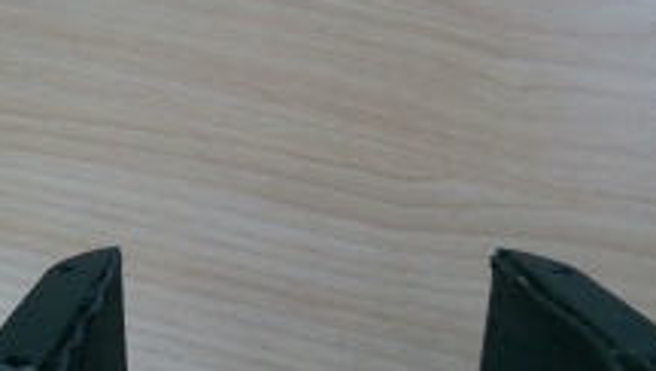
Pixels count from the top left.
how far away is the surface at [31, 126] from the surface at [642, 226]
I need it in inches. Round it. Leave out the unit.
7

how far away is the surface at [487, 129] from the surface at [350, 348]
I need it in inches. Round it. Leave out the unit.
4

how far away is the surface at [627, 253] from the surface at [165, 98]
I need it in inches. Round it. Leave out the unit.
6

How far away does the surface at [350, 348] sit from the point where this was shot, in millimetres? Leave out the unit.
160

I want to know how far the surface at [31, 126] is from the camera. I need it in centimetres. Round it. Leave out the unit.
20

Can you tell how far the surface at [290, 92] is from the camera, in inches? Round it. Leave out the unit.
9

